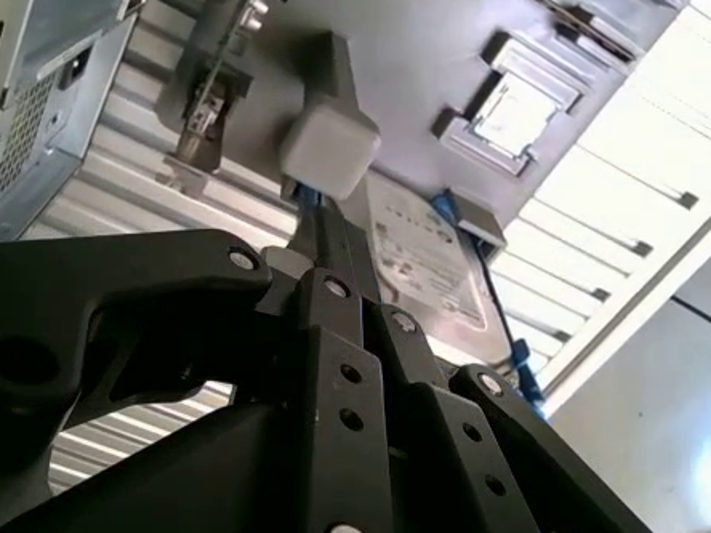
(1) Ranking the surface at [620, 384] and the surface at [550, 212] by distance from the camera, which comes out farther? Answer in a sentence.
Solution: The surface at [620, 384] is the more distant one.
(2) Need to know the nearer one: the surface at [460, 165] or the surface at [575, 484]. Tell me briefly.
Solution: The surface at [575, 484], I think.
(3) the depth at the surface at [562, 143]? Tell me briefly.
Solution: Somewhere near 14.6 inches.
(4) In three-dimensional space, how far apart are the surface at [620, 384] and the surface at [575, 484]? Answer in a sentence.
Solution: It comes to 64.0 inches.
